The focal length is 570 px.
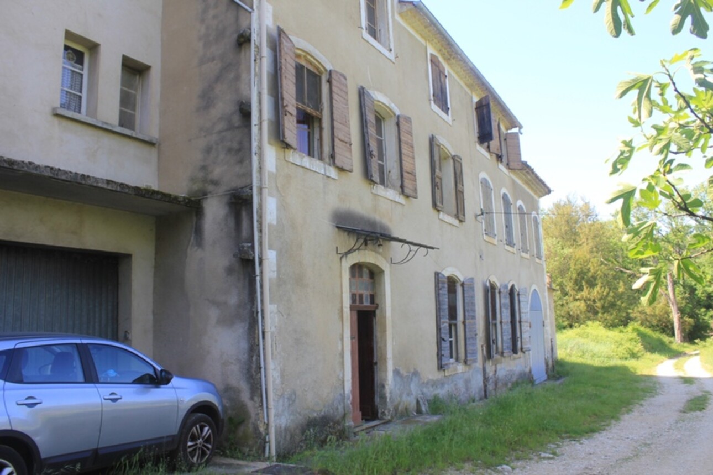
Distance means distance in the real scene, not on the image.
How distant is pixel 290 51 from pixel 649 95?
7034mm

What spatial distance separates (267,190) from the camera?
7953 millimetres

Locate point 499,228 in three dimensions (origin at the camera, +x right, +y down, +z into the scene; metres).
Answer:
(4.50, -0.28, 18.11)

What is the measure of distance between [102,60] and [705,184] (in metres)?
8.25

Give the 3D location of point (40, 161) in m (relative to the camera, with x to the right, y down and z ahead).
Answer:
(-4.10, -0.98, 7.45)

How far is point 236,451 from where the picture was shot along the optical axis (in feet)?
24.3

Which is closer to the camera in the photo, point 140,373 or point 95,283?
point 140,373

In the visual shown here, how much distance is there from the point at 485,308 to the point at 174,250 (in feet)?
31.4

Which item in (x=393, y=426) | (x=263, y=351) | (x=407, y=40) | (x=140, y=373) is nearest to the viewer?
(x=140, y=373)

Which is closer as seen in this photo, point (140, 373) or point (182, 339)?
point (140, 373)

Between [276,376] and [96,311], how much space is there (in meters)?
2.93

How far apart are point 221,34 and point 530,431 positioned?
790 centimetres

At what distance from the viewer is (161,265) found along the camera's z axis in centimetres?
873

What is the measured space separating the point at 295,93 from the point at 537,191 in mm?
17289

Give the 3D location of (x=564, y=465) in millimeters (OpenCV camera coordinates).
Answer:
(2745, 3004, 7582)

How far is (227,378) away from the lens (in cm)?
777

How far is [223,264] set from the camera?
26.4 feet

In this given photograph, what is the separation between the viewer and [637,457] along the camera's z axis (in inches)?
321

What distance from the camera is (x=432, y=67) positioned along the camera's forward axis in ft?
46.9

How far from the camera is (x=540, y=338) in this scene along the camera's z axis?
21.5 m

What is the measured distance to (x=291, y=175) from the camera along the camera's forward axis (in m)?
8.54

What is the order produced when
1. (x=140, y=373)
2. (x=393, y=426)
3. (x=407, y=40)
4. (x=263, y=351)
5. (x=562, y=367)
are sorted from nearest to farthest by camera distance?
1. (x=140, y=373)
2. (x=263, y=351)
3. (x=393, y=426)
4. (x=407, y=40)
5. (x=562, y=367)

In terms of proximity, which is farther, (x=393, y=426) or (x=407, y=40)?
(x=407, y=40)
